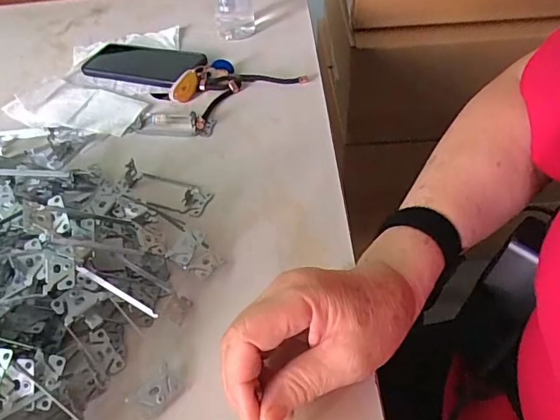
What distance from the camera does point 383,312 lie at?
0.908 ft

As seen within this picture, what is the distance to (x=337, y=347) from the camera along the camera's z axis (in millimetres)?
263

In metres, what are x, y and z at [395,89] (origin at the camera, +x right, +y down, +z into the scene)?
(0.207, -0.216, 0.834)

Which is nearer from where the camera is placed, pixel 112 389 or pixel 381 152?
pixel 112 389

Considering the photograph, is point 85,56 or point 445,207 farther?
point 85,56

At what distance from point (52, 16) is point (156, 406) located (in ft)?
2.261

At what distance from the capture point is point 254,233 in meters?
0.402

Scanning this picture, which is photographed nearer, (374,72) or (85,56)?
(85,56)

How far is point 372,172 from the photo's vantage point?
3.175 feet

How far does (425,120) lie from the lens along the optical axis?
35.30 inches

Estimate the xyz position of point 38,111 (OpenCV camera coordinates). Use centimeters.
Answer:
(-29.6, -12.1, 54.4)

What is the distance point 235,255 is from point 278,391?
151mm

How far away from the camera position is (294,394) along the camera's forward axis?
0.256 metres

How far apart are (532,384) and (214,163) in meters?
0.332

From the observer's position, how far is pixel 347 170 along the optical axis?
0.954 m

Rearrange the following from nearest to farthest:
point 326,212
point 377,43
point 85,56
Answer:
point 326,212
point 85,56
point 377,43

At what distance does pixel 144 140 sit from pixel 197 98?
9.2 centimetres

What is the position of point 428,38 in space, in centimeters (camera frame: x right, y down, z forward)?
(24.6, -28.5, 77.9)

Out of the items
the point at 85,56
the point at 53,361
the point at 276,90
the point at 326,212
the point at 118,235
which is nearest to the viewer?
the point at 53,361

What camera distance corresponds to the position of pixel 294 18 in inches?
27.38

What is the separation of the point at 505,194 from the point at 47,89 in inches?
21.07

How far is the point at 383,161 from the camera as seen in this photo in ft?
3.129

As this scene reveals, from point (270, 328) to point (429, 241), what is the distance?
132mm
